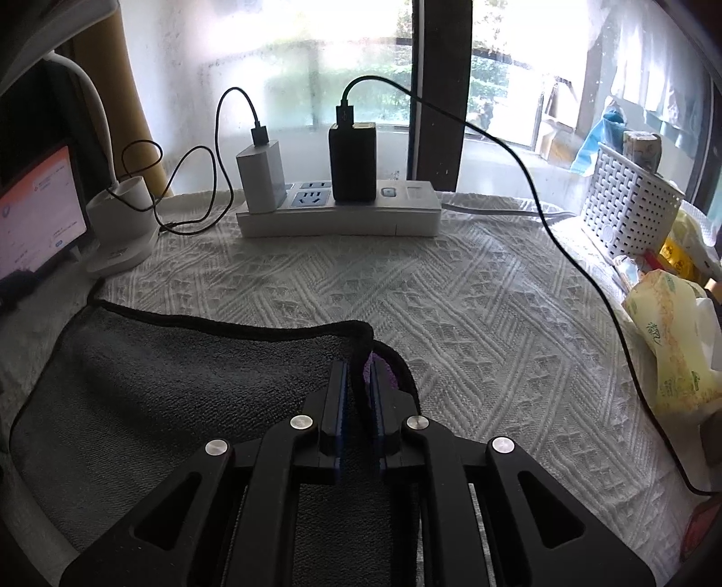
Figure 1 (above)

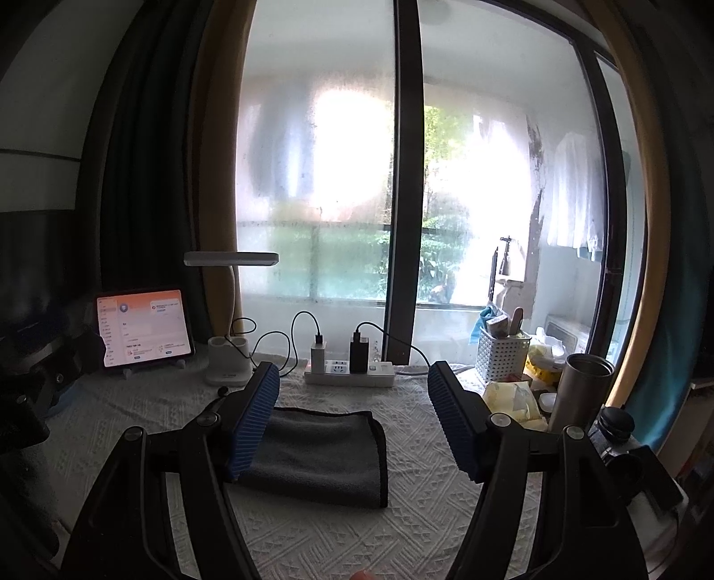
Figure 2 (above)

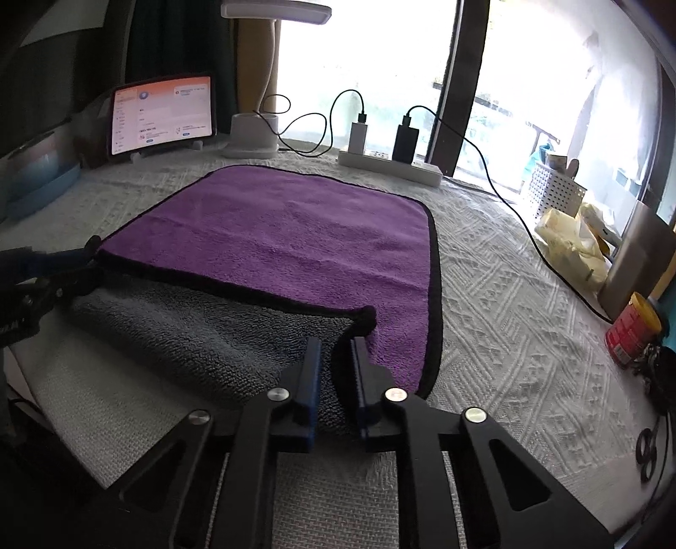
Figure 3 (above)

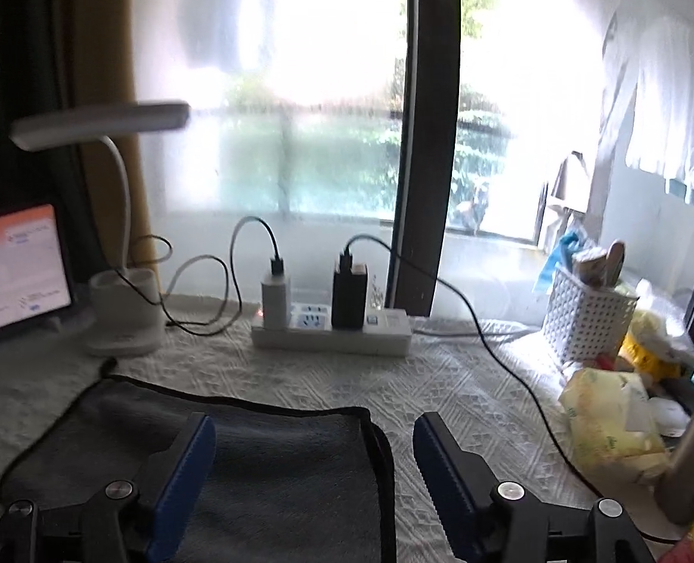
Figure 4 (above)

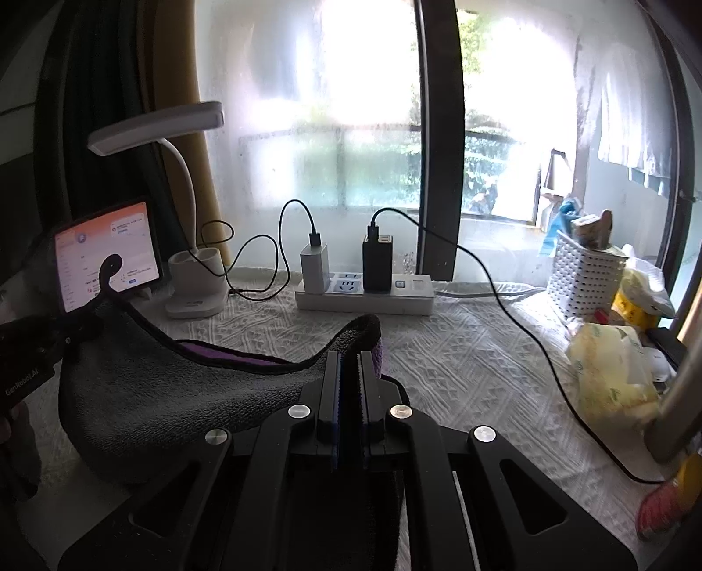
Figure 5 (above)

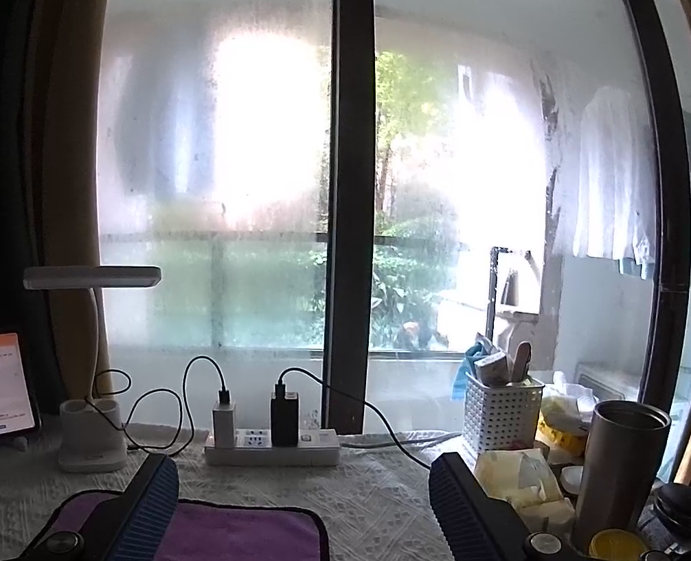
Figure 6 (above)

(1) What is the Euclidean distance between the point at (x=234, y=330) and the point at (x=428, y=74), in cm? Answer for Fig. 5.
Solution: 51.1 cm
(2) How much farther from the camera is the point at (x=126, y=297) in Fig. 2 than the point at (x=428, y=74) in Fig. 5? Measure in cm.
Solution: 13.3 cm
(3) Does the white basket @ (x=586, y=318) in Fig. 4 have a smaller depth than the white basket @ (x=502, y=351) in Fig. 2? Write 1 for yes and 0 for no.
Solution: 1
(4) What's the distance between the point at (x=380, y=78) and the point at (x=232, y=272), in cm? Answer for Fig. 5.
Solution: 46.0 cm
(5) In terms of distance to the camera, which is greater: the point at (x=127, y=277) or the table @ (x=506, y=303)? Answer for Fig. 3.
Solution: The table @ (x=506, y=303)
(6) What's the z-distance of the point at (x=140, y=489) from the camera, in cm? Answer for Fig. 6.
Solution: 8.2 cm
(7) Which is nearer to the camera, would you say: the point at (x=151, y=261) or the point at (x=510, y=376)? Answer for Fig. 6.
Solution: The point at (x=510, y=376)
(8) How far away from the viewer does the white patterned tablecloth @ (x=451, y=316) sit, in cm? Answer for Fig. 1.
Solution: 17.5 cm
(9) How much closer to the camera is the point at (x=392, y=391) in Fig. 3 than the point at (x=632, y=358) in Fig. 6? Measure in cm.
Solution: 85.3 cm
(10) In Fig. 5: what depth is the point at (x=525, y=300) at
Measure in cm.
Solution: 36.2 cm
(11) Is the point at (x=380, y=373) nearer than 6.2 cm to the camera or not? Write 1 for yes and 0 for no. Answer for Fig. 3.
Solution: 0
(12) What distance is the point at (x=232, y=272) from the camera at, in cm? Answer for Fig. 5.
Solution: 46.1 cm
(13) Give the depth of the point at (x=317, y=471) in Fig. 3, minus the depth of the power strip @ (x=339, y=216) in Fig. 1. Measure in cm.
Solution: -14.6 cm
